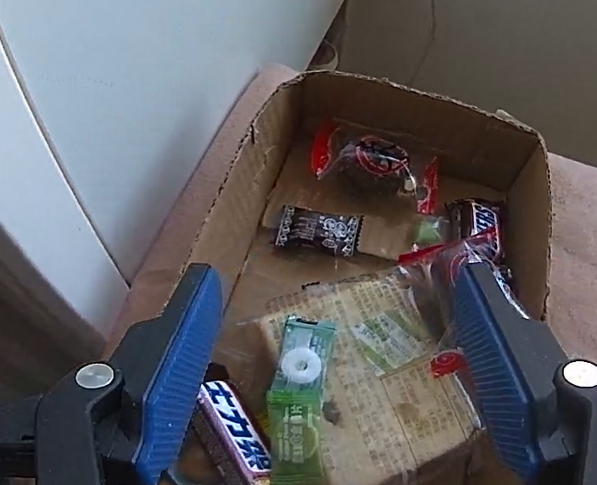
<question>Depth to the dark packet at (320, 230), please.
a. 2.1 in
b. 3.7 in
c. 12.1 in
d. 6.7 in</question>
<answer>c</answer>
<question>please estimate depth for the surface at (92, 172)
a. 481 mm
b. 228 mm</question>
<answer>b</answer>
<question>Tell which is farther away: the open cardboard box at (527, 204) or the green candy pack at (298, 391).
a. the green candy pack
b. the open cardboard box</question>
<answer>b</answer>
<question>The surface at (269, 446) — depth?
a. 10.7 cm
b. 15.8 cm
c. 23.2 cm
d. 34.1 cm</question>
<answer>c</answer>
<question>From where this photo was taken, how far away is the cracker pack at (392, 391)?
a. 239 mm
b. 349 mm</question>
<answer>a</answer>
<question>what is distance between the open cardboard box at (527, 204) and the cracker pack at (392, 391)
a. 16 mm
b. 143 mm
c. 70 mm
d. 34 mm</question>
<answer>b</answer>
